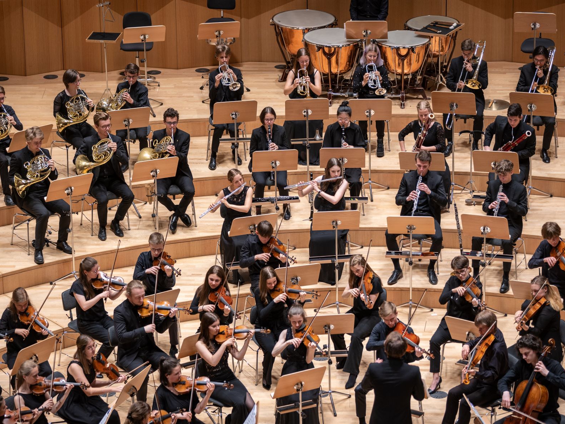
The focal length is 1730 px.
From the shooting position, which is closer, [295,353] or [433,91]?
[295,353]

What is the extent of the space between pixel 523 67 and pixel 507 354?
7.33 meters

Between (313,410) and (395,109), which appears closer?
(313,410)

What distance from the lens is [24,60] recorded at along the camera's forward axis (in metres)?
22.9

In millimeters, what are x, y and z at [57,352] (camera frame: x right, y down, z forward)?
(-1913, 1196, 14720)

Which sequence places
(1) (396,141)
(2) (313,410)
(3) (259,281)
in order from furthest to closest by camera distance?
(1) (396,141)
(3) (259,281)
(2) (313,410)

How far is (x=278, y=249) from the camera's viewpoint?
14656 mm

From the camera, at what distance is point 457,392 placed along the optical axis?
1260 centimetres

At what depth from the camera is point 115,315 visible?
1318cm

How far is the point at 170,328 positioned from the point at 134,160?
5.06 meters

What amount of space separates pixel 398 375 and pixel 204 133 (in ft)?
30.3

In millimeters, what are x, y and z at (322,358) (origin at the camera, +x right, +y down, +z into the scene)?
(330, 1199, 14181)

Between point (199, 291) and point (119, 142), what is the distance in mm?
3519

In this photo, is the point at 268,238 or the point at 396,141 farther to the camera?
the point at 396,141

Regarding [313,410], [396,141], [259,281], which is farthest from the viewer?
[396,141]

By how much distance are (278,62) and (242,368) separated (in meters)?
10.2

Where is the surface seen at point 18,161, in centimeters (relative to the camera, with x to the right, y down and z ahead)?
(-241, -46, 1580)

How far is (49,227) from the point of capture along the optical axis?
675 inches

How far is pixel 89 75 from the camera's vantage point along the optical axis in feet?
75.9

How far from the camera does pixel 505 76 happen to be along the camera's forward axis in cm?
2220

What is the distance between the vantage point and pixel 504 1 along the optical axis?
22901 mm

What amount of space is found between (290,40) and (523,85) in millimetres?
3325

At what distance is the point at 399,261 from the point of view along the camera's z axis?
16.5m
